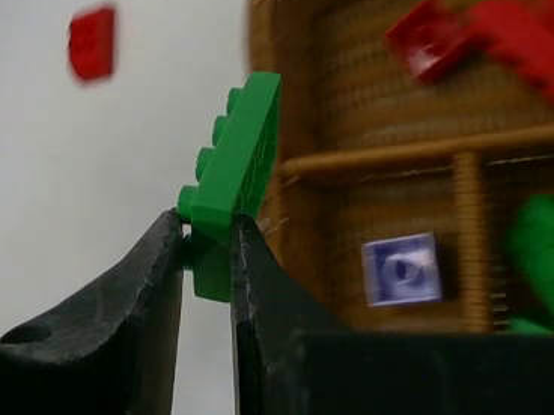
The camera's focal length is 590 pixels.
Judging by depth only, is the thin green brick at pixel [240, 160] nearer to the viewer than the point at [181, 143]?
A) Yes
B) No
A
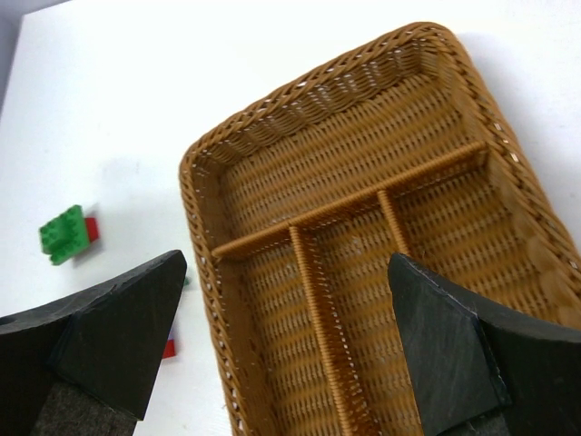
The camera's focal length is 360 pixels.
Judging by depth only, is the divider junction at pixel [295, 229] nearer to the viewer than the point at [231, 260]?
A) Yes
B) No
A
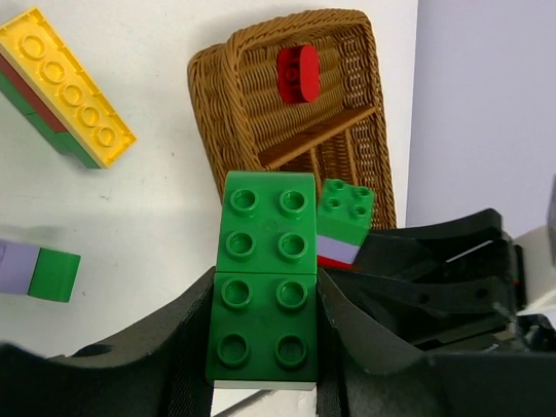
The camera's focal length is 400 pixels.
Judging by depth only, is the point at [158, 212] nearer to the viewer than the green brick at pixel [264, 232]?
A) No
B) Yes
A
